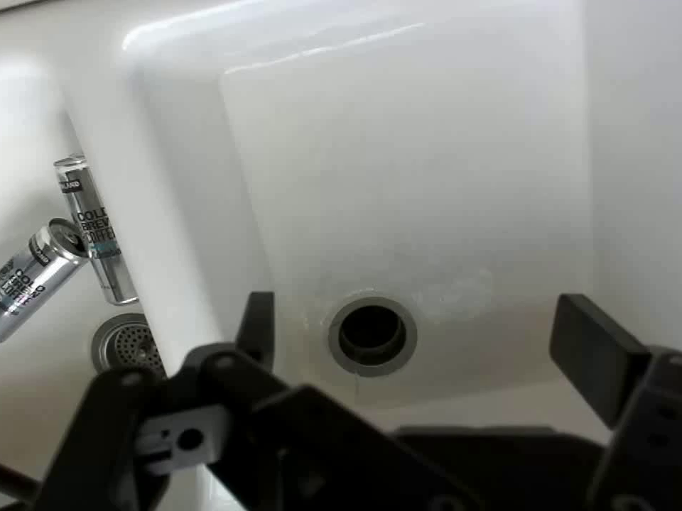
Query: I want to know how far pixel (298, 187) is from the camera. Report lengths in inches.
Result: 20.9 in
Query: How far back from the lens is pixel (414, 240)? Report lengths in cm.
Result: 56.7 cm
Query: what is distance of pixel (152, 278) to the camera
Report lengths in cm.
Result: 36.7 cm
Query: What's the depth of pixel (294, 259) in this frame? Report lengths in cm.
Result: 57.3 cm
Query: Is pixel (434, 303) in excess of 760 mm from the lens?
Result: No
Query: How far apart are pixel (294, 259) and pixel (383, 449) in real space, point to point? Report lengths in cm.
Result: 49.4 cm
